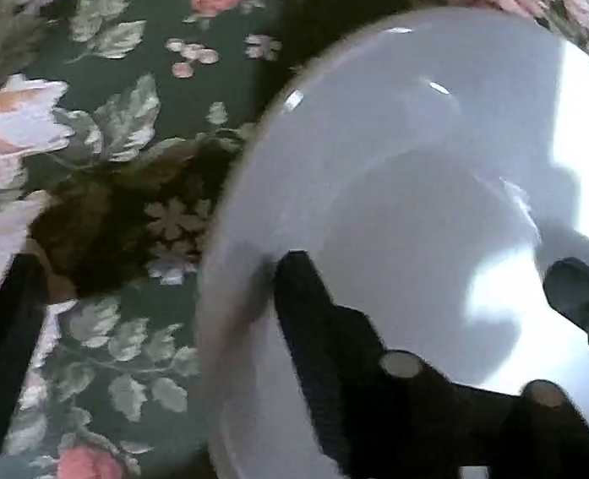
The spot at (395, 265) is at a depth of 14.9 cm.
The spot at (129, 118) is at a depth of 14.7 cm.
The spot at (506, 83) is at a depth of 13.9 cm.
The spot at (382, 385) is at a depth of 8.2 cm.
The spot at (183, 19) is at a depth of 15.9 cm.
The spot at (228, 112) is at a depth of 15.7 cm.
